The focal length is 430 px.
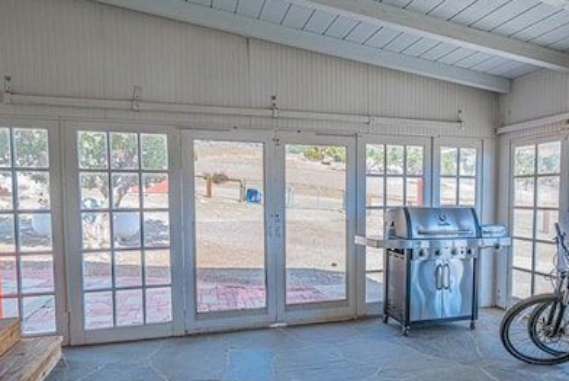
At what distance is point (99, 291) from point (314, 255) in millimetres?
1955

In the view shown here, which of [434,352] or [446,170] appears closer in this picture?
[434,352]

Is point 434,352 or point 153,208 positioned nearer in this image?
point 434,352

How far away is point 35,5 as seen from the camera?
3.77 metres

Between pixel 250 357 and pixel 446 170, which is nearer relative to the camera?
pixel 250 357

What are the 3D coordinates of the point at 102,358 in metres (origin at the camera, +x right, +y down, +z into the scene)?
(-1.43, 1.35, 3.53)

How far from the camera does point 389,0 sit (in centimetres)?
311

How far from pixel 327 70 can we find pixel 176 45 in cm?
140

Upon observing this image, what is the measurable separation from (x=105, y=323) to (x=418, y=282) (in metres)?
2.83

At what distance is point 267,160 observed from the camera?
419 cm

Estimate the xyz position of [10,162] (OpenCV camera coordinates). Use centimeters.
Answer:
(-217, -21, 377)

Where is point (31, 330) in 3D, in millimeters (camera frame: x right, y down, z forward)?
(-2085, 1182, 3787)

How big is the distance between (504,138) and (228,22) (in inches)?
123

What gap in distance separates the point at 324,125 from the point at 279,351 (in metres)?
2.17

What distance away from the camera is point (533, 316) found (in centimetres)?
304

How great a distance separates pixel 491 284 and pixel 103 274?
4044 millimetres

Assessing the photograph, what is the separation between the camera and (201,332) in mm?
4042

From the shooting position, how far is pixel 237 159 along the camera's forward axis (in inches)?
163

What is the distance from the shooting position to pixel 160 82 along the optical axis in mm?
3979

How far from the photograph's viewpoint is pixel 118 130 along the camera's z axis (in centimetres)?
392

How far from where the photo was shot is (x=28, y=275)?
3773 mm
